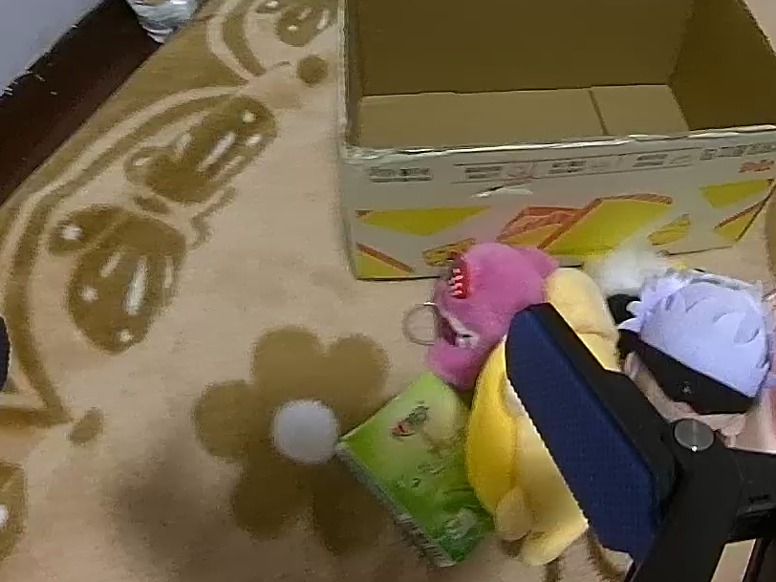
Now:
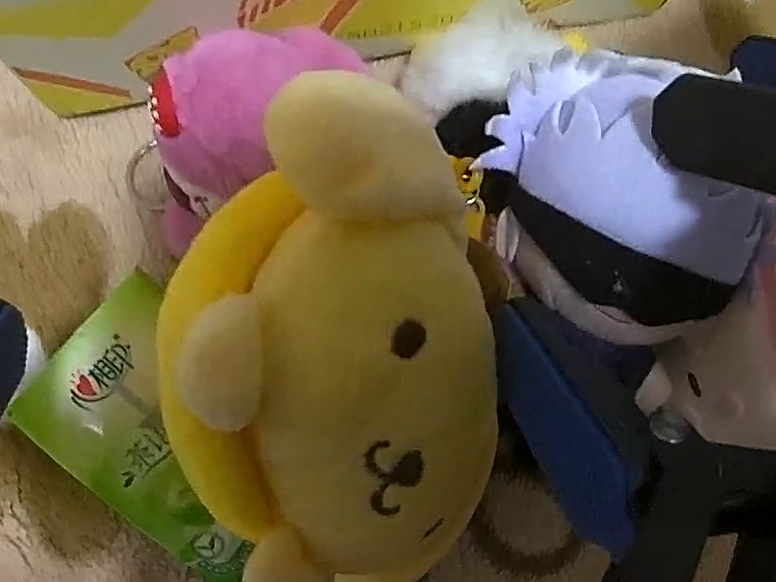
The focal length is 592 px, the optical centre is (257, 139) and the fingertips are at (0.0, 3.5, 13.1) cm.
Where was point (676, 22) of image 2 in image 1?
[745, 249]
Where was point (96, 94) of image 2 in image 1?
[393, 267]
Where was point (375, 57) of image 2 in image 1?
[560, 267]
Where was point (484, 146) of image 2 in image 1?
[623, 318]
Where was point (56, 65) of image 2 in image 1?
[384, 246]
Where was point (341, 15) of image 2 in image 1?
[551, 240]
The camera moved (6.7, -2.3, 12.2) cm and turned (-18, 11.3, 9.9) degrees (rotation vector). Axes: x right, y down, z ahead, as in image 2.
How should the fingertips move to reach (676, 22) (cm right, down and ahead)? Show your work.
In image 1: (745, 249)
Lens distortion: too large to triangulate
Depth ≈ 19.5 cm
Right of the camera ≈ 17.2 cm
Down from the camera ≈ -4.8 cm
From the fingertips = (right, down, depth) - fingertips = (17.2, -4.8, 19.5) - (0.0, 3.5, 13.1) = (17.2, -8.3, 6.4) cm
Between the fingers? no
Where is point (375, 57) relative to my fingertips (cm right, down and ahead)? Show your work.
In image 1: (560, 267)
Lens distortion: too large to triangulate
Depth ≈ 20.0 cm
Right of the camera = (x - centre x) × depth / focal length = (375 - 257) × 20.0 / 592 = 4.0 cm
Down from the camera = (y - centre y) × depth / focal length = (57 - 139) × 20.0 / 592 = -2.8 cm
From the fingertips = (right, down, depth) - fingertips = (4.0, -2.8, 20.0) - (0.0, 3.5, 13.1) = (4.0, -6.3, 6.9) cm
Between the fingers? no
